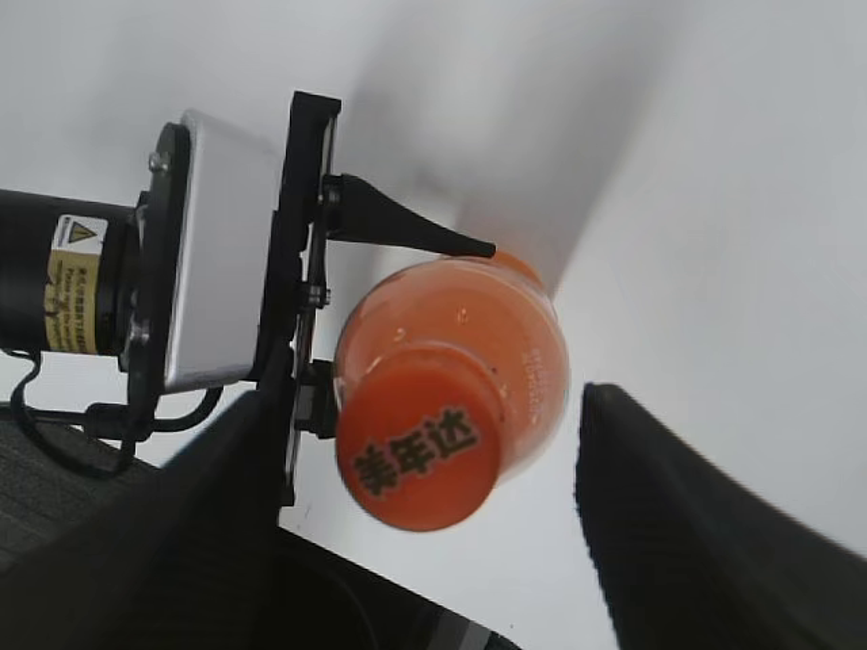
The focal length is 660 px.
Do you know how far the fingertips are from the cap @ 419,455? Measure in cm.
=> 0.9 centimetres
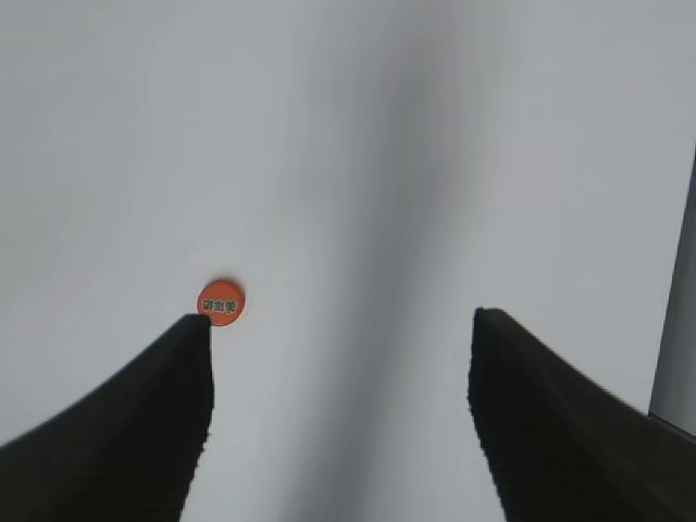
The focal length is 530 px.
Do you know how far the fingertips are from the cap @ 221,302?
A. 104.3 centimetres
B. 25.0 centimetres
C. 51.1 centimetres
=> B
